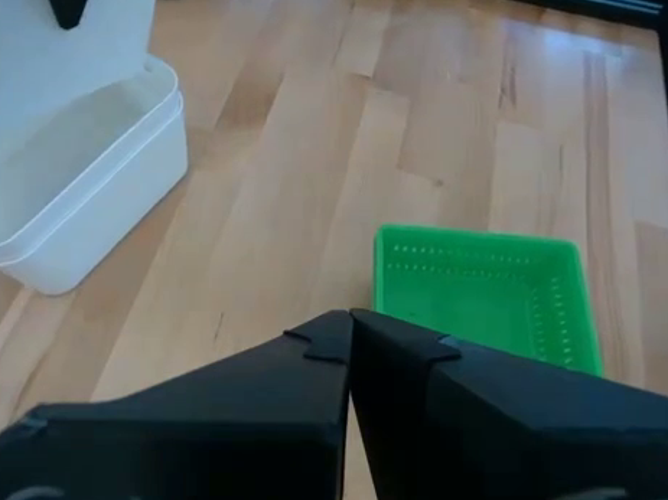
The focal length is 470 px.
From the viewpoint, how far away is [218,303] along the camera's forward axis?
38.8 centimetres

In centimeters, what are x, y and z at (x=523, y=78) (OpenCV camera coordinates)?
(22.1, -20.2, 56.3)

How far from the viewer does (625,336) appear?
1.378 feet

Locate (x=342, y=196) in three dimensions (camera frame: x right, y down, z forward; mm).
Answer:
(7, -51, 454)

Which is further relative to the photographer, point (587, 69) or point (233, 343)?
point (587, 69)

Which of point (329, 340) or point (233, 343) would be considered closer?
point (329, 340)

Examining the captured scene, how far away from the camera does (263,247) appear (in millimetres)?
418

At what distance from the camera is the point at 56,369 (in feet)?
1.137

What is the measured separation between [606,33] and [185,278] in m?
0.610

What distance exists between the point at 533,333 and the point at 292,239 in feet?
0.717

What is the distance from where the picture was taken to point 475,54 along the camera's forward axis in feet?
1.885

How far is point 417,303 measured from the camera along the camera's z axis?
39.6cm

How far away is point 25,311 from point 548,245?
42.1cm

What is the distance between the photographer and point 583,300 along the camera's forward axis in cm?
35.2

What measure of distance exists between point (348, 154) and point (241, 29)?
220 millimetres

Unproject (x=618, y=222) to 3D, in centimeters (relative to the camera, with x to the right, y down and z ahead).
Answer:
(28.1, -2.7, 47.9)

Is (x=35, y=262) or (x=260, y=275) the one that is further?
(x=260, y=275)

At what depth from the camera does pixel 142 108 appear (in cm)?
40.0

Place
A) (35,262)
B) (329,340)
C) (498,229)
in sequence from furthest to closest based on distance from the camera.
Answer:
(498,229)
(35,262)
(329,340)

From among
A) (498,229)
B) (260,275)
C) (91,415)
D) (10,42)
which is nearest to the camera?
(91,415)

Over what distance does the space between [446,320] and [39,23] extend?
0.350 m

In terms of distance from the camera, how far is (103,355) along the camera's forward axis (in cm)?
35.6

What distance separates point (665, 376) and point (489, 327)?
0.514ft
